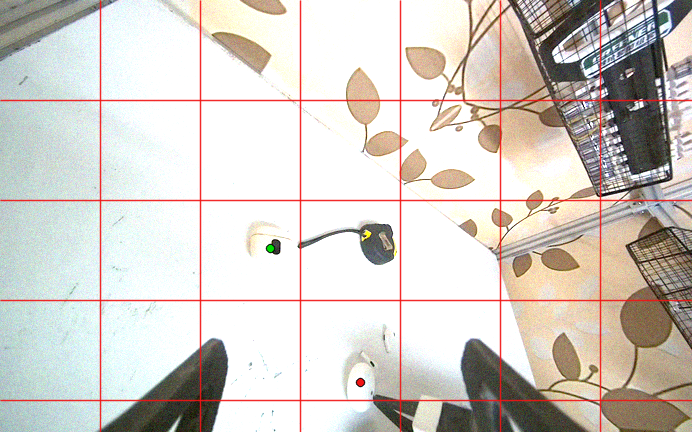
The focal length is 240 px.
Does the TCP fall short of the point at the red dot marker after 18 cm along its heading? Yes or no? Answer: No
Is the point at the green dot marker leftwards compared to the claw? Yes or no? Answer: Yes
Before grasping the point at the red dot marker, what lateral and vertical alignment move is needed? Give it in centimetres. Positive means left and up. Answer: [-2.2, -23.1]
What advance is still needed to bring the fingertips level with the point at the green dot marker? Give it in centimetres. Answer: 19.1
